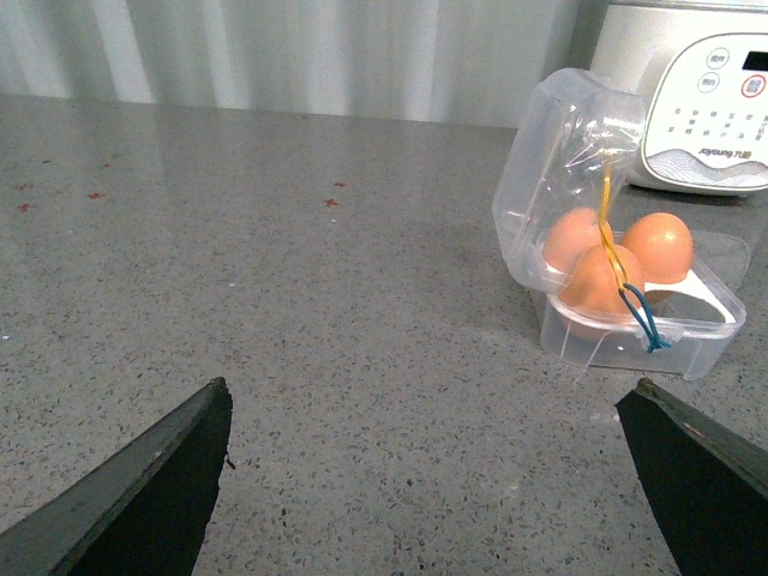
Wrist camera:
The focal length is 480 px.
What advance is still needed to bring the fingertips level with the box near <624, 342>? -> 12.5 centimeters
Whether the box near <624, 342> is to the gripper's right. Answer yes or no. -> yes
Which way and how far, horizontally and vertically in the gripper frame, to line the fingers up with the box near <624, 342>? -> right: 11.7 centimeters, down: 7.6 centimeters
